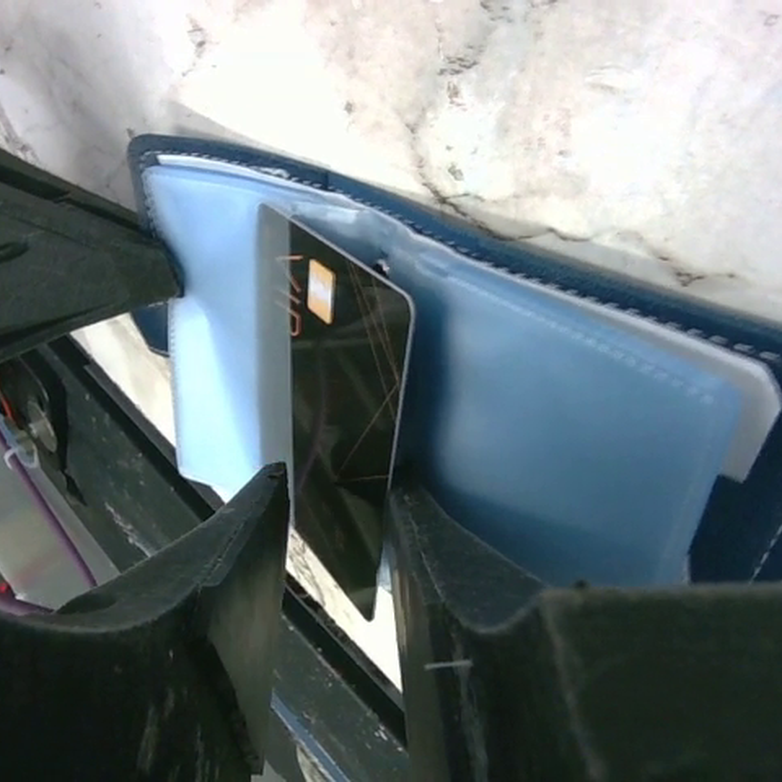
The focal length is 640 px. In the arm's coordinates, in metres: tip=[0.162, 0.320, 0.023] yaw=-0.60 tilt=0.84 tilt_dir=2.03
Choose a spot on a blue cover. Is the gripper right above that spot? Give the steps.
Blue cover: at (564, 497)
Where the gripper would land: (336, 479)
Error right in the image: about 0.054 m
Error up in the image: about 0.021 m (measured parallel to the ground, though from here the point appears below the landing spot)
Image right, in the arm's axes = (cos(yaw), sin(yaw)) = (cos(-0.60), sin(-0.60)) = (0.825, -0.565)
Image up, in the arm's axes = (-sin(yaw), cos(yaw)) = (0.565, 0.825)
Move = error right * image right + error up * image up = 0.054 * (0.825, -0.565) + 0.021 * (0.565, 0.825) = (0.056, -0.013) m
Target = tip + move = (0.162, 0.320) + (0.056, -0.013) = (0.218, 0.307) m
Length of the move = sqrt(0.056^2 + (-0.013)^2) = 0.057 m
Lined up (within 0.02 m)? 0.057 >= 0.02, so no
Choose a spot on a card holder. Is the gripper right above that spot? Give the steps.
Card holder: at (760, 520)
Where the gripper would land: (336, 479)
Error right in the image: about 0.081 m
Error up in the image: about 0.026 m (measured parallel to the ground, though from here the point appears below the landing spot)
Image right, in the arm's axes = (cos(yaw), sin(yaw)) = (cos(-0.60), sin(-0.60)) = (0.825, -0.565)
Image up, in the arm's axes = (-sin(yaw), cos(yaw)) = (0.565, 0.825)
Move = error right * image right + error up * image up = 0.081 * (0.825, -0.565) + 0.026 * (0.565, 0.825) = (0.082, -0.024) m
Target = tip + move = (0.162, 0.320) + (0.082, -0.024) = (0.244, 0.296) m
Length of the move = sqrt(0.082^2 + (-0.024)^2) = 0.085 m
Lined up (within 0.02 m)? 0.085 >= 0.02, so no
